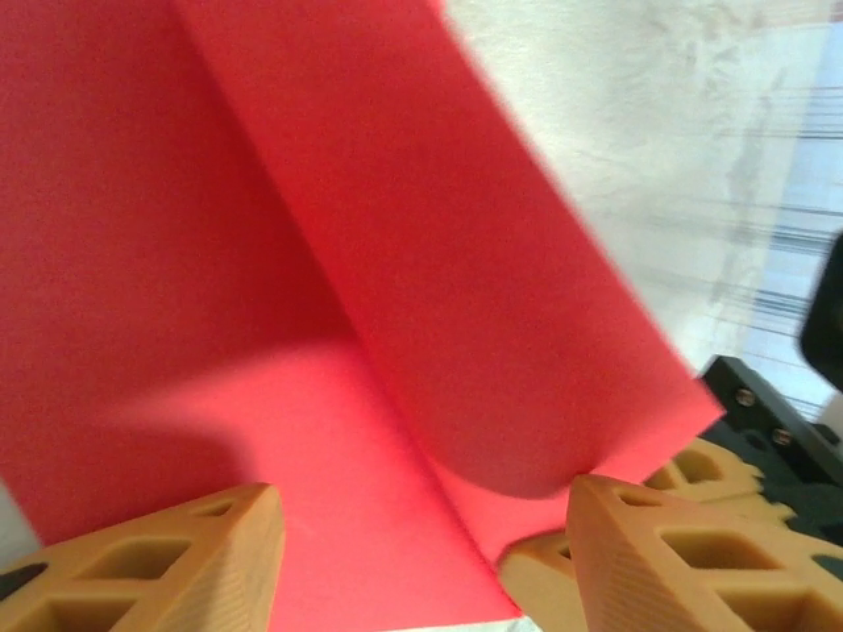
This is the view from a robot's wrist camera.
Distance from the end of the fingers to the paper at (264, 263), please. 5.0 centimeters.
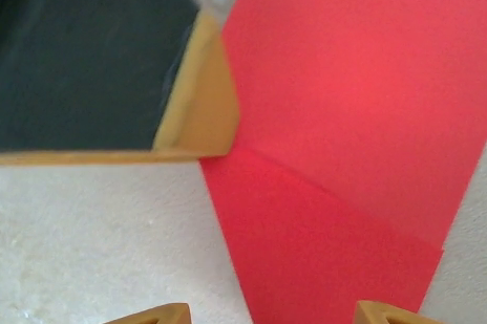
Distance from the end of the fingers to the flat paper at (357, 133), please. 8.3 centimeters.
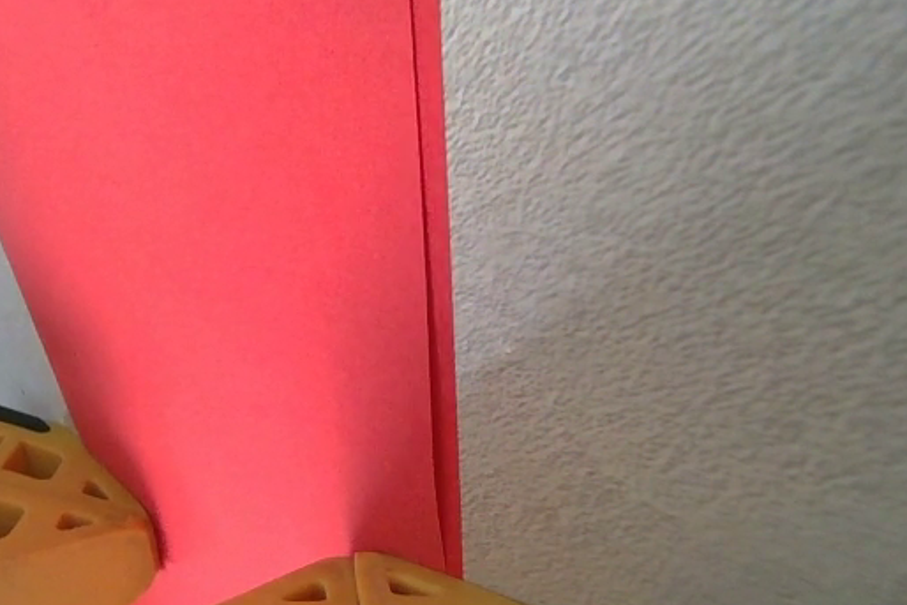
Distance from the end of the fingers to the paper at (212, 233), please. 5.1 centimeters.
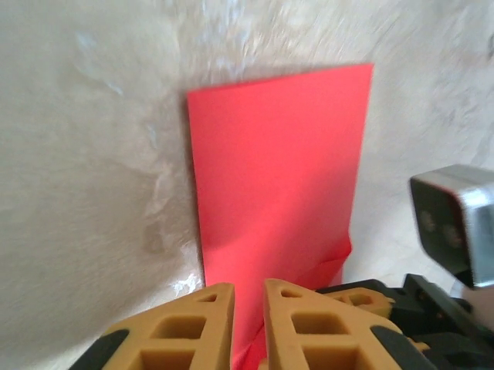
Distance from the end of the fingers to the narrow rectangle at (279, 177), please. 4.4 centimeters.
